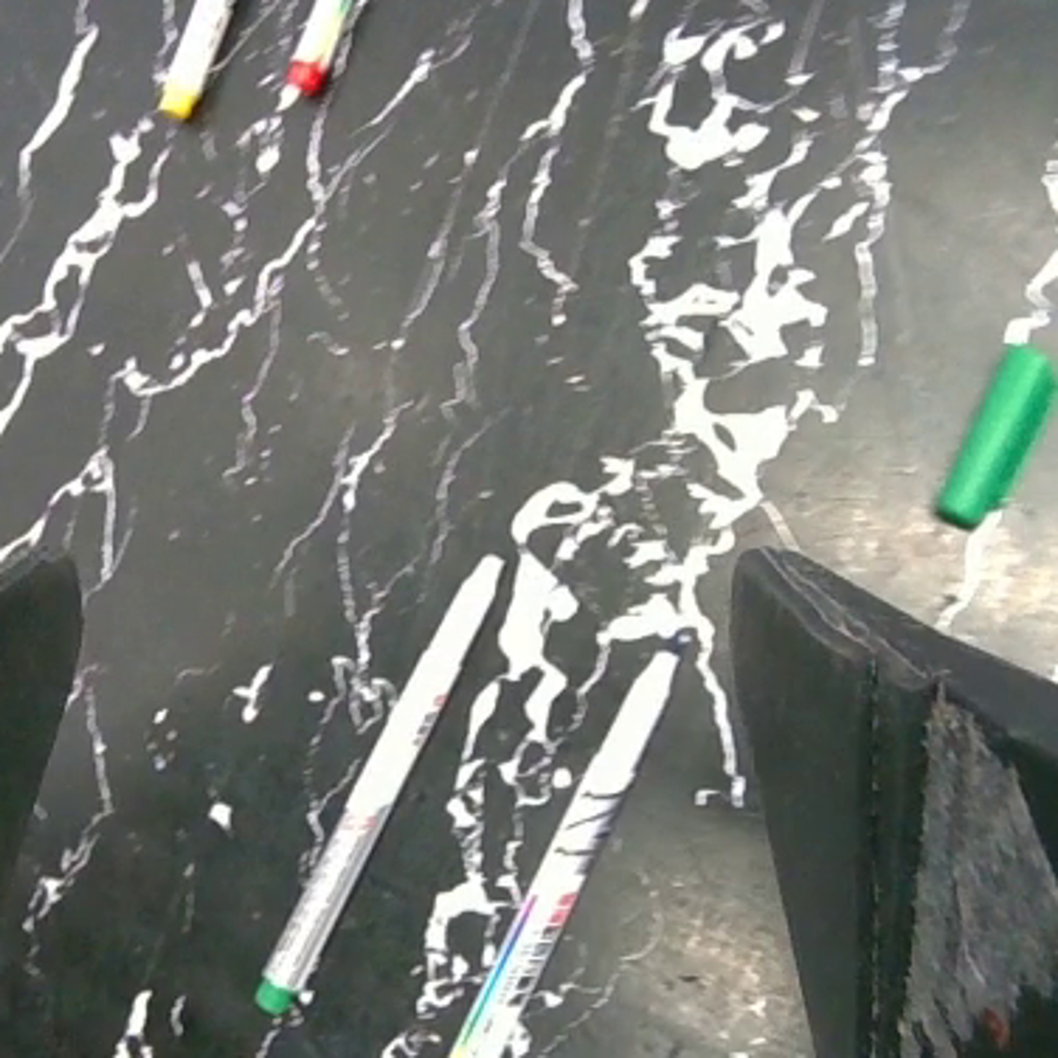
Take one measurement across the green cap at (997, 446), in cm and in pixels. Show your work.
True span: about 4.2 cm
Edge pixels: (962, 524), (1040, 353)
Span in pixels = sqrt((1040 - 962)^2 + (524 - 353)^2) = 188 px
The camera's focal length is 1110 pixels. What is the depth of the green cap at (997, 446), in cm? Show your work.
Depth = focal length * true span / span in pixels = 1110 * 4.2 / 188 = 24.8 cm
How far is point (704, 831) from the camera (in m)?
0.261
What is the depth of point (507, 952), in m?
0.262
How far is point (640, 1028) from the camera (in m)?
0.256
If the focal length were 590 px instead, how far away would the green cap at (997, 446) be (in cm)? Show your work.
Depth = focal length * true span / span in pixels = 590 * 4.2 / 188 = 13.2 cm
